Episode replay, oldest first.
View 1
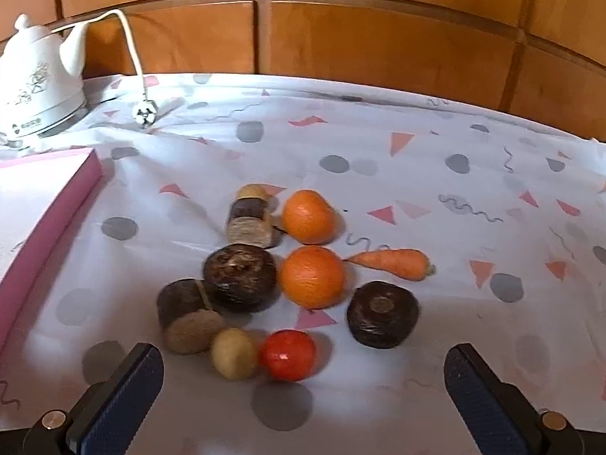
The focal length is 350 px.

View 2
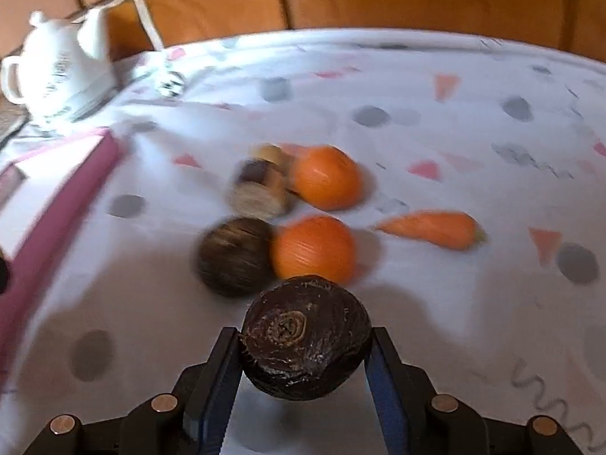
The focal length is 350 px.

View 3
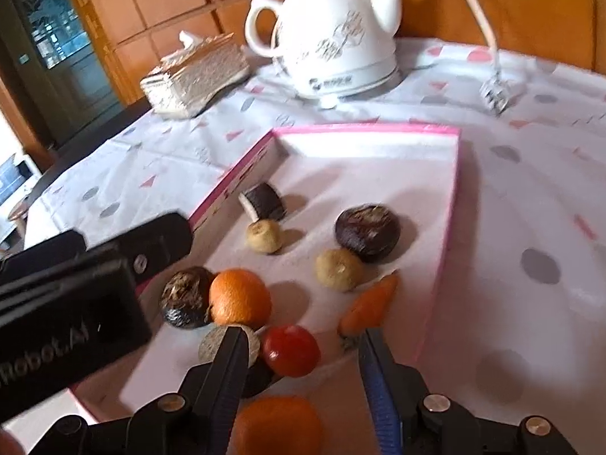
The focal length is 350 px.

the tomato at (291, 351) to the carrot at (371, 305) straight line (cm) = 4.8
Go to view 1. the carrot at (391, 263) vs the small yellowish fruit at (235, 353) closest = small yellowish fruit
